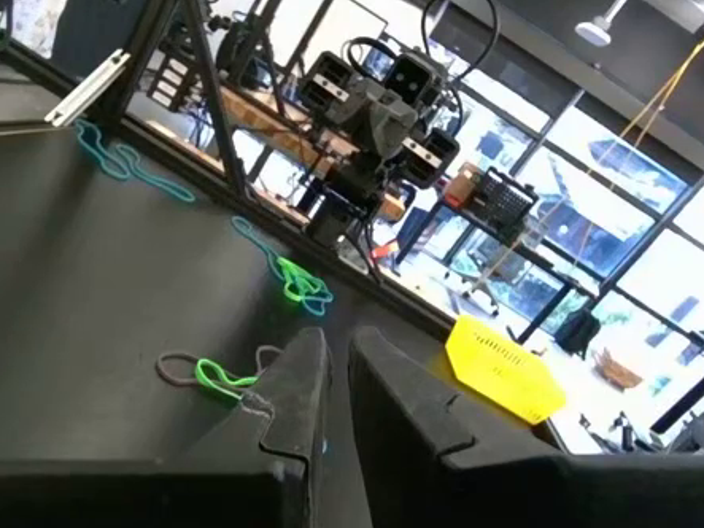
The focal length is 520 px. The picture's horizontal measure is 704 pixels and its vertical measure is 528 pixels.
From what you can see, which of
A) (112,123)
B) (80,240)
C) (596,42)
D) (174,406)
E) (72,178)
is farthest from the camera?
(596,42)

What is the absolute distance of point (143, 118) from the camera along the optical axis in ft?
2.474

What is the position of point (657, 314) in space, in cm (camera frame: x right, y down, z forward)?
(209.5, 34.9, 379.2)

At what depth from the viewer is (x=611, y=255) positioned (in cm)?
372.8

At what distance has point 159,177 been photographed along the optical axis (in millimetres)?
669

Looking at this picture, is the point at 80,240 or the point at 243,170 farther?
the point at 243,170

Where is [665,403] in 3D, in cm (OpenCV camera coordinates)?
(219.5, 98.5, 386.4)

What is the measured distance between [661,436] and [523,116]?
244.3 centimetres

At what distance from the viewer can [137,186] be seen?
59.5 cm

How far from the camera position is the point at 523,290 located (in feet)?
12.050

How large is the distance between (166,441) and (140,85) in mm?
581

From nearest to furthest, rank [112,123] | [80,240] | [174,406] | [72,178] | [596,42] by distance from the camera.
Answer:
[174,406] → [80,240] → [72,178] → [112,123] → [596,42]

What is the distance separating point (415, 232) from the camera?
140.18 inches

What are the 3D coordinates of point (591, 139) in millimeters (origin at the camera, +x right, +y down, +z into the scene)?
(1551, -813, 3553)

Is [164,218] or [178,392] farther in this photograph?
[164,218]

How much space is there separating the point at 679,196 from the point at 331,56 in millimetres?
3762

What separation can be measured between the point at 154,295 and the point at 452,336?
1.351ft

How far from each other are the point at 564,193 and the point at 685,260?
0.949 m

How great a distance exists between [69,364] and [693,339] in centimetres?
437.5

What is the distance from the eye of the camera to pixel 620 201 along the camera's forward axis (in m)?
3.640

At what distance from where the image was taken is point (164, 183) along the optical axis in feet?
2.143

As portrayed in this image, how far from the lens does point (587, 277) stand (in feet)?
12.263

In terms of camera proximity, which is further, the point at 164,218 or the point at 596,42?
the point at 596,42
